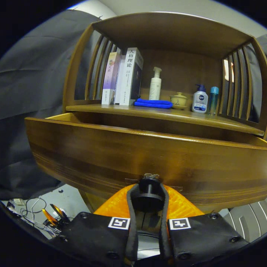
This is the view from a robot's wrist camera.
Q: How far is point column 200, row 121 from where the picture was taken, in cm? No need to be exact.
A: Roughly 22cm.
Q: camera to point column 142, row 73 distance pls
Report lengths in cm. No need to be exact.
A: It's roughly 54cm from the lens.
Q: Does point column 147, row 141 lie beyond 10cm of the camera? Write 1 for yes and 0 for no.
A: 1
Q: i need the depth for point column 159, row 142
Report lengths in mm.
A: Looks like 137mm.
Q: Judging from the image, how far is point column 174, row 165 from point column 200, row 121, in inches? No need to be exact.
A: About 6in.
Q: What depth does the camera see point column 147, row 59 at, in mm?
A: The camera is 509mm from point column 147, row 59.
